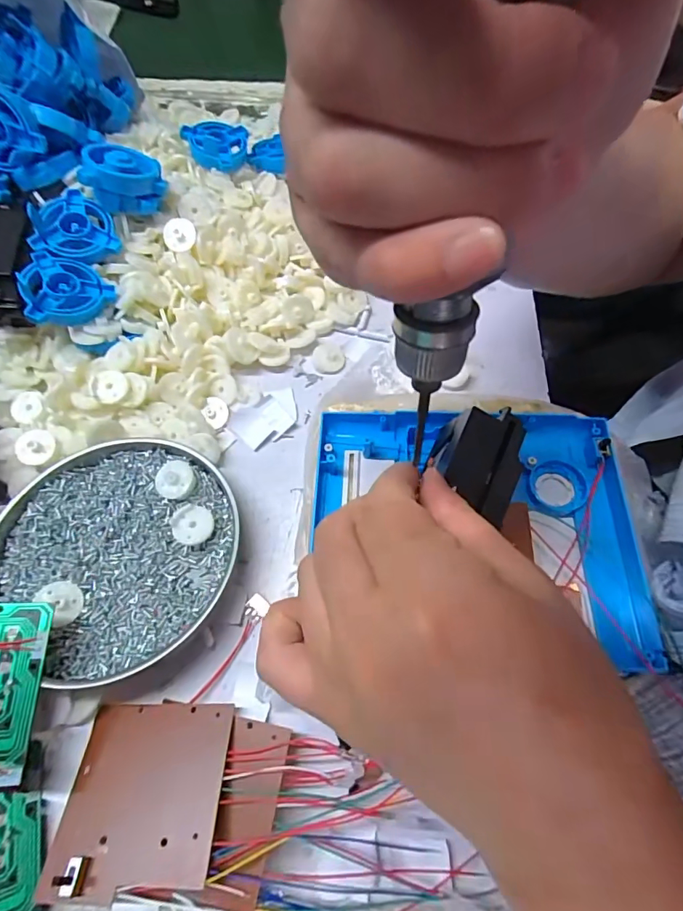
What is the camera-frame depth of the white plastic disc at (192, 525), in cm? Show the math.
Edges: (170, 525), (214, 525)
Physical span across the line of sight ~ 2.6 cm
Apparent span = 214 - 170 = 44 px
Focal length ~ 460 px
Depth = focal length * physical span / apparent span = 460 * 2.6 / 44 = 27.2 cm
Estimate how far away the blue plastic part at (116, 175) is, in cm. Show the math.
Edges: (77, 179), (164, 179)
Physical span across the line of sight ~ 6.1 cm
Apparent span = 164 - 77 = 87 px
Depth = focal length * physical span / apparent span = 460 * 6.1 / 87 = 32.3 cm
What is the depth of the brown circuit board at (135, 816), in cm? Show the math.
Edges: (109, 706), (109, 903)
Physical span across the line of sight ~ 8.9 cm
Apparent span = 903 - 706 = 197 px
Depth = focal length * physical span / apparent span = 460 * 8.9 / 197 = 20.8 cm
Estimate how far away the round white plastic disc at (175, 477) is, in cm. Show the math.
Edges: (177, 458), (177, 501)
Physical span across the line of sight ~ 2.5 cm
Apparent span = 501 - 458 = 43 px
Depth = focal length * physical span / apparent span = 460 * 2.5 / 43 = 26.7 cm
